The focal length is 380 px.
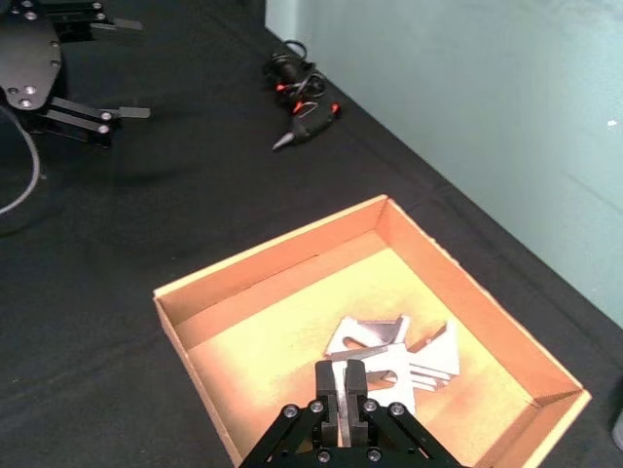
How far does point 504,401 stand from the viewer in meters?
0.268

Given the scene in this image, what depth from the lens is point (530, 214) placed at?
2.090 feet

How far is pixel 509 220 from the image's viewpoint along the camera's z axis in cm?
67.4

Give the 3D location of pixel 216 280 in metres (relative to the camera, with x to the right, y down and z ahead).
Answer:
(-0.063, 0.030, 0.257)

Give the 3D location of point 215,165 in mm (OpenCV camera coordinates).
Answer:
(-92, -68, 372)

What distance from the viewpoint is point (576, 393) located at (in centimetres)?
24.5

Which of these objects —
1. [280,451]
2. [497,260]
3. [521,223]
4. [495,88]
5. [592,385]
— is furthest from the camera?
[521,223]

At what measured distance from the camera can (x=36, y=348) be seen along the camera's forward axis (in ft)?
0.771

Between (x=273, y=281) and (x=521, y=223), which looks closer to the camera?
(x=273, y=281)

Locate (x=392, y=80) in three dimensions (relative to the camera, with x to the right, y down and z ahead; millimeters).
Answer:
(167, -314, 777)

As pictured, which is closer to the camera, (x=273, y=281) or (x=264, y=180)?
(x=273, y=281)

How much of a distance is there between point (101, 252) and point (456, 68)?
2.045 feet

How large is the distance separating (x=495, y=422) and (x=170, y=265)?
25.6cm

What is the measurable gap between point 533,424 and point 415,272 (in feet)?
0.439

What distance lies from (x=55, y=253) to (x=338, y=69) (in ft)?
2.562

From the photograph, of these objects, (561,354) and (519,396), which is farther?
(561,354)

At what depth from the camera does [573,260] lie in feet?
1.985

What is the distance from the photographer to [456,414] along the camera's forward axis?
0.835 ft

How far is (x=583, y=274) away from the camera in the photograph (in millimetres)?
600

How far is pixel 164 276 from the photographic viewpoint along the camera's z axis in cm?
28.4

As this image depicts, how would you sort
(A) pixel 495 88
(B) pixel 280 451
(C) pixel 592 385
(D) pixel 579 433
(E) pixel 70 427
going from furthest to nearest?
(A) pixel 495 88 > (C) pixel 592 385 > (D) pixel 579 433 > (E) pixel 70 427 > (B) pixel 280 451

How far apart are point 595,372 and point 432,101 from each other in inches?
21.67

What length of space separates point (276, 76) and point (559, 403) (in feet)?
1.368
